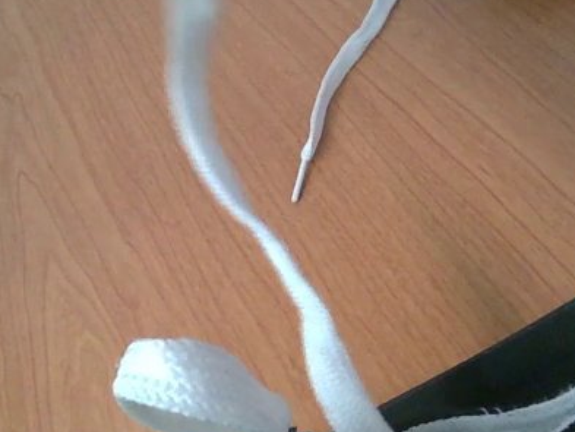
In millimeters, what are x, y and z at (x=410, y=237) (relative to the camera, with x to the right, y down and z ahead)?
(44, 8, 208)

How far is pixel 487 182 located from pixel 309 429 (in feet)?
0.36

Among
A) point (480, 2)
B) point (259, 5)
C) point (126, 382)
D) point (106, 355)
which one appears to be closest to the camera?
point (126, 382)

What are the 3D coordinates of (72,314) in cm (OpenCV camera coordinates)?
(-9.0, 4.1, 23.5)

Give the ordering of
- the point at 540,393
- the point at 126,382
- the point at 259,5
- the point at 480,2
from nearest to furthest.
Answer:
1. the point at 126,382
2. the point at 540,393
3. the point at 480,2
4. the point at 259,5

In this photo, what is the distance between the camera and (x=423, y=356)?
18.3 centimetres

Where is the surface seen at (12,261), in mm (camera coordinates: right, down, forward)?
(-129, 21, 263)

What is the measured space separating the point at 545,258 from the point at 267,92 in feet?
0.48

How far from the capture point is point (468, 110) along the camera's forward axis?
0.762 feet

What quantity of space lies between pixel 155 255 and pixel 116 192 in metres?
0.05

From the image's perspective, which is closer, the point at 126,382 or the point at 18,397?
the point at 126,382

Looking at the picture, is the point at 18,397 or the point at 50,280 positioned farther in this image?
the point at 50,280

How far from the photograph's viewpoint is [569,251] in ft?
0.62

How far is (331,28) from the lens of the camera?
28.4 cm

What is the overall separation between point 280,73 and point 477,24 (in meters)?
0.09

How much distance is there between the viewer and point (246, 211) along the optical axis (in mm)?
238

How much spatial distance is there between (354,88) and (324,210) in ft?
0.21

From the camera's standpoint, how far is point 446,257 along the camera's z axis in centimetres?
20.0

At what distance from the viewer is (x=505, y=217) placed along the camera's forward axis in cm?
20.2

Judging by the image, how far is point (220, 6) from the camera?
0.32m

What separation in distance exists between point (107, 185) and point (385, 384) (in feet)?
0.54

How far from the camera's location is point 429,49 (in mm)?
257

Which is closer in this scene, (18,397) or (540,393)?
(540,393)
